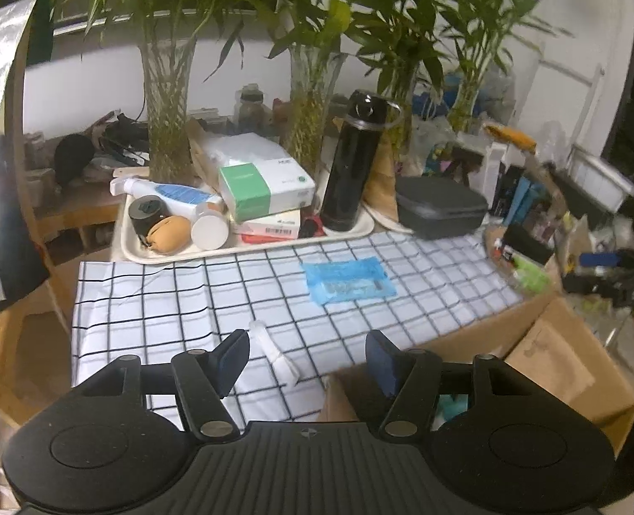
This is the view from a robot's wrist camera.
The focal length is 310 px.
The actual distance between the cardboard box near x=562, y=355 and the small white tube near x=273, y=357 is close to 31.7 cm.
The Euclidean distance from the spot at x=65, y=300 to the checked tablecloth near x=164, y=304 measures 45.5 cm.
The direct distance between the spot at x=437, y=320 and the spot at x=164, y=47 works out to 58.8 cm.
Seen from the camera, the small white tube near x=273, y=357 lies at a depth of 33.5 cm.
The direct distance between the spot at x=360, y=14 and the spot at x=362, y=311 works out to 57.2 cm.
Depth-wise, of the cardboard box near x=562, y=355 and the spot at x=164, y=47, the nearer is the cardboard box near x=562, y=355.
